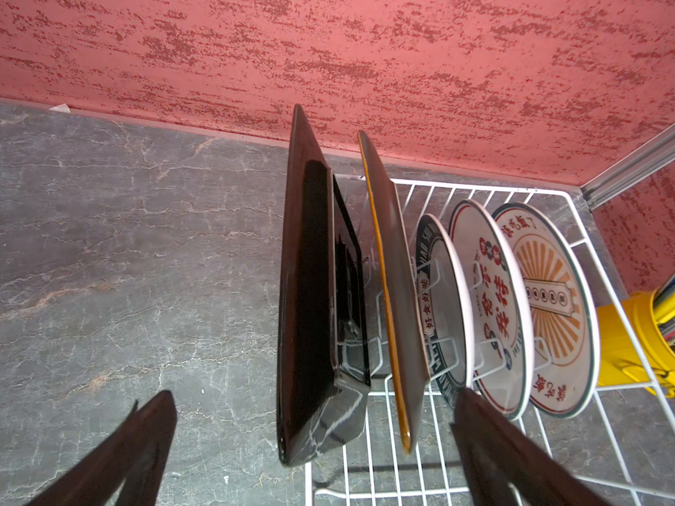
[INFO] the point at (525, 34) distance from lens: 35.8 centimetres.
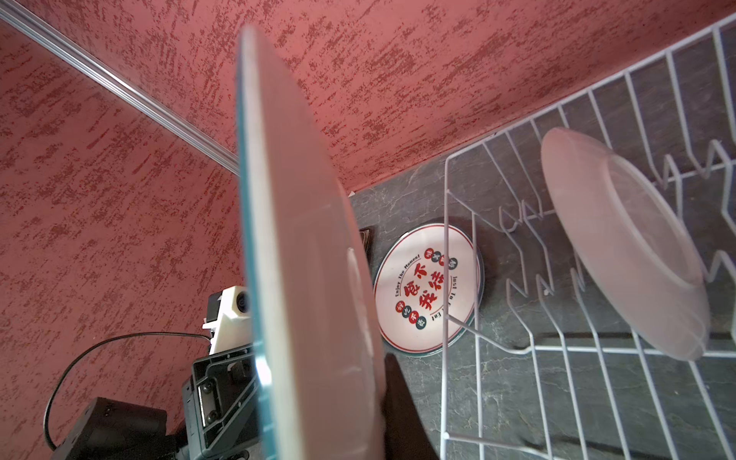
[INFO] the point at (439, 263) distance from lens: 41.2 centimetres.
